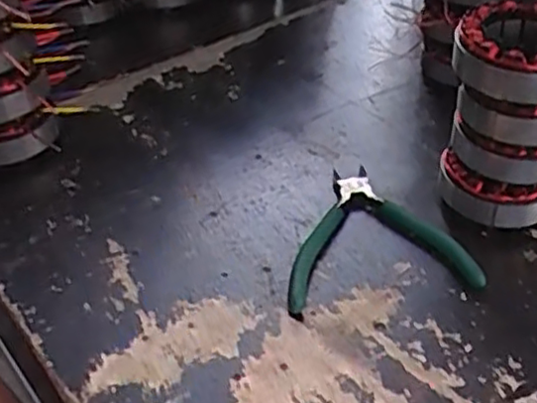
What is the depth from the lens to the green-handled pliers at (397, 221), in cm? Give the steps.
Edge pixels: (289, 275), (486, 277)
Real size across the line of sight ≈ 14.4 cm
Size in pixels = sqrt((486 - 289)^2 + (277 - 275)^2) = 197 px
Focal length ≈ 670 px
Depth = focal length * real size / size in pixels = 670 * 14.4 / 197 = 49.0 cm
